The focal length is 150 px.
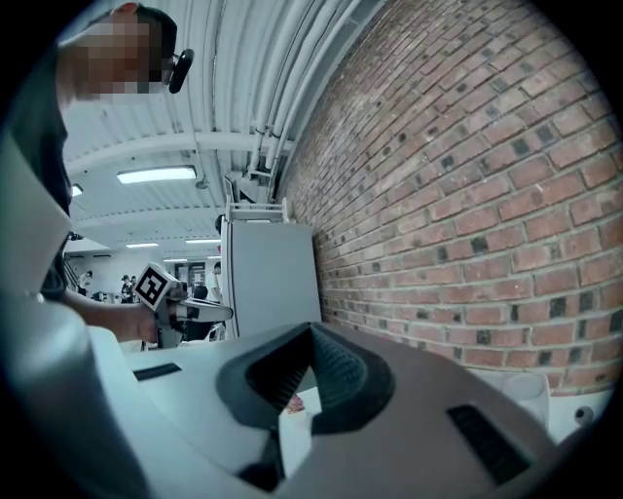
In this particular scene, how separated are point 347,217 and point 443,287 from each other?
52.7 centimetres

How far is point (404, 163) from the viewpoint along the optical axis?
418 mm

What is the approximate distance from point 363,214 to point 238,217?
1306mm

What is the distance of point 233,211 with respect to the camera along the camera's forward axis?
1.322 meters

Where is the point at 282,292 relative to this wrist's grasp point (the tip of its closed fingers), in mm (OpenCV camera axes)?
(-169, 192, 711)

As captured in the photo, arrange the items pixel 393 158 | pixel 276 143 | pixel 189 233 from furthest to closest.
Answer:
pixel 189 233
pixel 276 143
pixel 393 158

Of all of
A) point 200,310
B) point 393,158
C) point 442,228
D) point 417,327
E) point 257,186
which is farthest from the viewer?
point 257,186

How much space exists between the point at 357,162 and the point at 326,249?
532 mm

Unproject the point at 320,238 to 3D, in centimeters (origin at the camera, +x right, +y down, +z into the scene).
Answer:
(5.2, -8.4, 99.9)

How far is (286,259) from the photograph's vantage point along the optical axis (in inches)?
34.20

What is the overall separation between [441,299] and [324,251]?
27.70 inches

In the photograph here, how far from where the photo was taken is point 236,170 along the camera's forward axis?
2021 millimetres

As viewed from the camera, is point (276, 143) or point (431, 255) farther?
point (276, 143)

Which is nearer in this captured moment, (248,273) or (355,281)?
(355,281)

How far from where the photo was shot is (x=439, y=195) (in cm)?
33.0

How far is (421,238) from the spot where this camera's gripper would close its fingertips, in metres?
0.457

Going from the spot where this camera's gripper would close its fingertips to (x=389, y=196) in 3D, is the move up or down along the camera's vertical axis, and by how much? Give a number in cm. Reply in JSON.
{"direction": "up", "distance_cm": 25.4}

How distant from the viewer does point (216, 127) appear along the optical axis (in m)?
1.265

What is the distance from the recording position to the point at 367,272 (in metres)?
0.616

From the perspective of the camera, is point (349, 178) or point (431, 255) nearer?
point (431, 255)

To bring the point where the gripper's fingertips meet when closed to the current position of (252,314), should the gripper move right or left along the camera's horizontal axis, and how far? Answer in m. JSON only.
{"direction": "left", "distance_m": 0.321}

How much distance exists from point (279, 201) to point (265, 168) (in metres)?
0.528

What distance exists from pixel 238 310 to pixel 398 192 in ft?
2.976

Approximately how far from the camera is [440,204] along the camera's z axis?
33.0 centimetres

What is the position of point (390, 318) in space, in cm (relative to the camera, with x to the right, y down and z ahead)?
(29.9, 26.1, 49.7)

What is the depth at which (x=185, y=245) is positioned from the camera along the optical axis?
3.875 metres

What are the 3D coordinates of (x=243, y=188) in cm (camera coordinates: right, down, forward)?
(-104.3, -93.1, 198.8)
